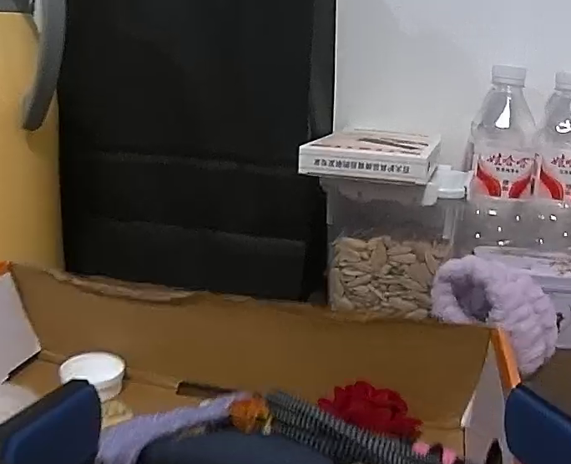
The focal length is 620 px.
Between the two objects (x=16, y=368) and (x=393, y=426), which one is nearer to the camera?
(x=393, y=426)

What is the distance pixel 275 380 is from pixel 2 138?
0.876ft

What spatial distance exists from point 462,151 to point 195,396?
1.173ft

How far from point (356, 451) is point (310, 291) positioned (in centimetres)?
32.3

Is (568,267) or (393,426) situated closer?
(393,426)

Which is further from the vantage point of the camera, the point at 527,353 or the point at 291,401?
the point at 527,353

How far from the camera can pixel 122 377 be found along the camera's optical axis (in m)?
0.37

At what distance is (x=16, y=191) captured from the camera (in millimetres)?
446

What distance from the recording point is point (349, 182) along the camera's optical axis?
472mm

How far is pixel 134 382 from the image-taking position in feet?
1.28

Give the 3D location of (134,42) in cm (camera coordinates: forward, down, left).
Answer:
(53.4, -17.2, 13.7)

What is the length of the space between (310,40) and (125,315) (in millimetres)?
255

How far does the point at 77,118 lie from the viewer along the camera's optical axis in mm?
562

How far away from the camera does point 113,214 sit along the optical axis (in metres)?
0.56

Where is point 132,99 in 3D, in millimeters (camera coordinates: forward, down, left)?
(544, -120, 139)

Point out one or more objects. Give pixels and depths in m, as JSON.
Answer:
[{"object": "red fabric flower", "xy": [371, 403], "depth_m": 0.322}]

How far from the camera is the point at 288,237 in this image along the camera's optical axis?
0.52 m

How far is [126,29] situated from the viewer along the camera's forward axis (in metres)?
0.53
